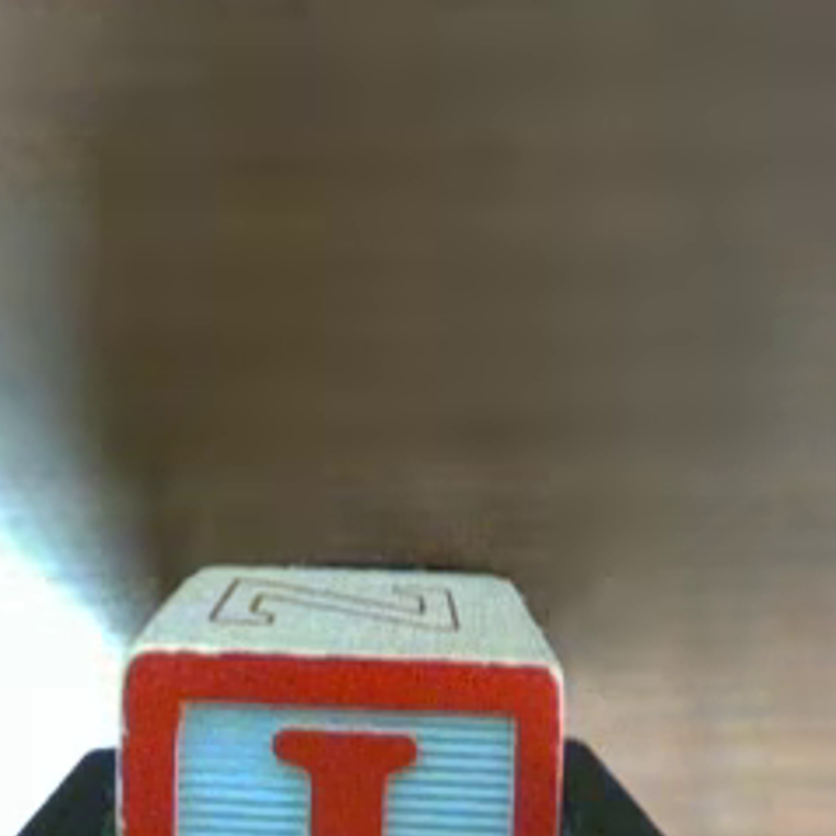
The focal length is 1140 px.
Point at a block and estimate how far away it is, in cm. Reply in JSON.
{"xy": [344, 697], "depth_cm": 7.5}
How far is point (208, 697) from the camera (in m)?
0.076
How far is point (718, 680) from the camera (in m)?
0.112
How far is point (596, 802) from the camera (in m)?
0.082
